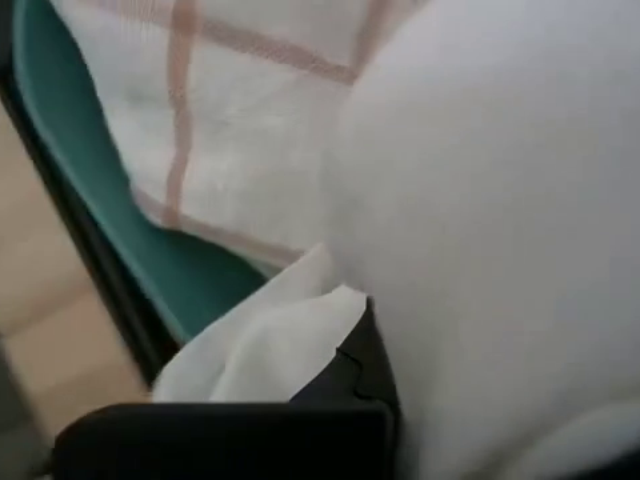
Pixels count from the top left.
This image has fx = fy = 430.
Q1. Could you estimate how far point (72, 226) is from the camera (millimeters)? Roughly is fine.
A1. 294

Q2. Could you estimate how far point (99, 343) is from the camera (millimeters)? Roughly is fine.
A2. 311

Q3. Could you estimate how far point (294, 104) is from the camera (millimeters)? Roughly is fine.
A3. 158

Q4. Could you estimate how far point (276, 123) is from the camera (millimeters)? Roughly is fine.
A4. 162

Q5. Could you estimate how far point (175, 210) is from the camera (millimeters)? Roughly is fine.
A5. 178

Q6. Could you estimate how far point (35, 196) is from the camera (millimeters)? Roughly is fine.
A6. 303

